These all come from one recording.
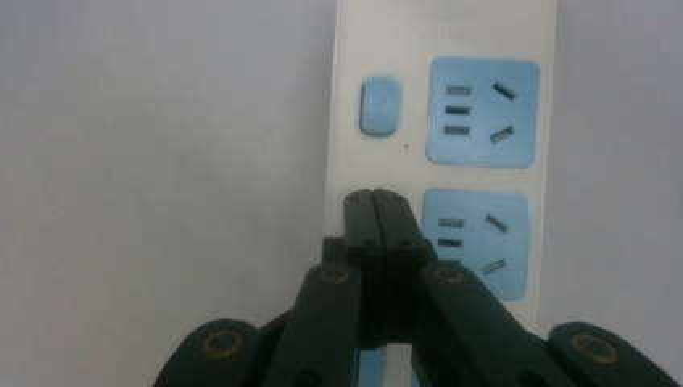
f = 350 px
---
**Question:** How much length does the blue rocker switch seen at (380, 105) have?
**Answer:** approximately 0.7 inches

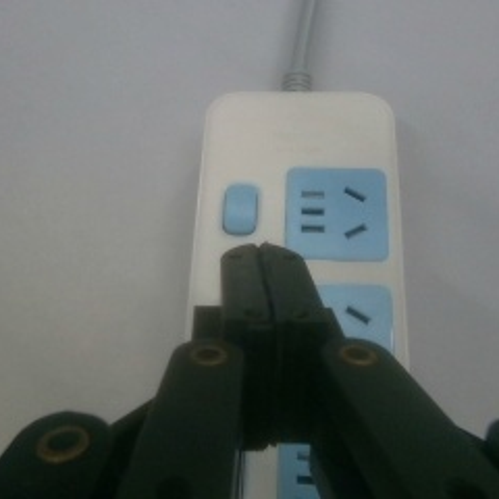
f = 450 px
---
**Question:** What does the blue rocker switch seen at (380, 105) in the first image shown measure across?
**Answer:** approximately 0.5 inches

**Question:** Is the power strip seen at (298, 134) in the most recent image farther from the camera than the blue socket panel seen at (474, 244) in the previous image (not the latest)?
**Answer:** yes

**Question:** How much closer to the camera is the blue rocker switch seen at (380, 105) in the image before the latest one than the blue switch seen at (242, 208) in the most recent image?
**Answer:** 1.8 inches

